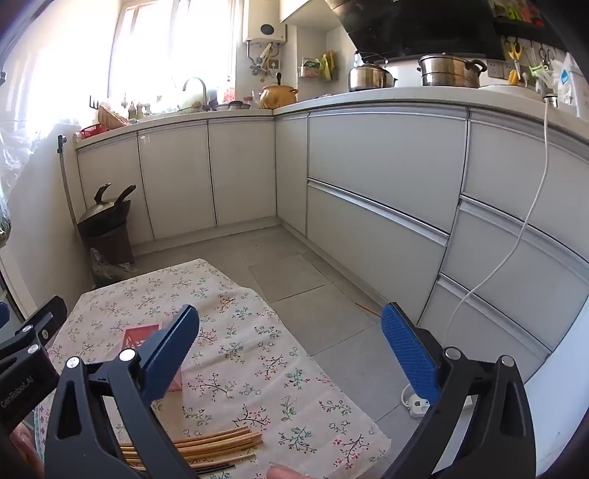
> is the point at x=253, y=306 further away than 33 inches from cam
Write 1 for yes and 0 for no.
0
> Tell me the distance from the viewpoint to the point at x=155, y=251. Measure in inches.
roughly 48.0 inches
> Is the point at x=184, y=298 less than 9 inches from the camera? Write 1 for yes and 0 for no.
0
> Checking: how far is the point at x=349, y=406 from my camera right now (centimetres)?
roughly 28.0 centimetres
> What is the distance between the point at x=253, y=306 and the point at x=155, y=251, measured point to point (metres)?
roughly 1.045 metres
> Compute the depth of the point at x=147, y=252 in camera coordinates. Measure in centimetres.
roughly 119.1 centimetres
